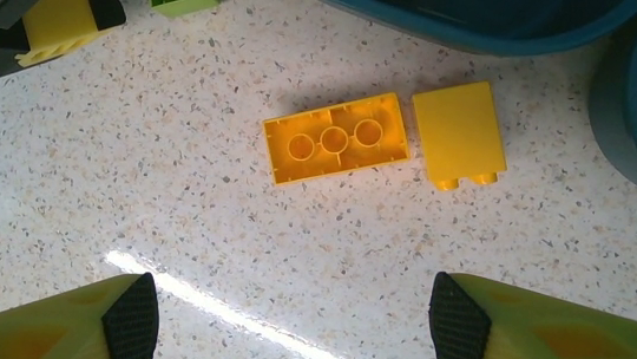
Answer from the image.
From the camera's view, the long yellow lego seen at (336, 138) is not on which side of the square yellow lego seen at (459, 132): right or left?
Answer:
right
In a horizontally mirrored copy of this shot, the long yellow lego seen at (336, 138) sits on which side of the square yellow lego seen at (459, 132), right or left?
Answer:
right
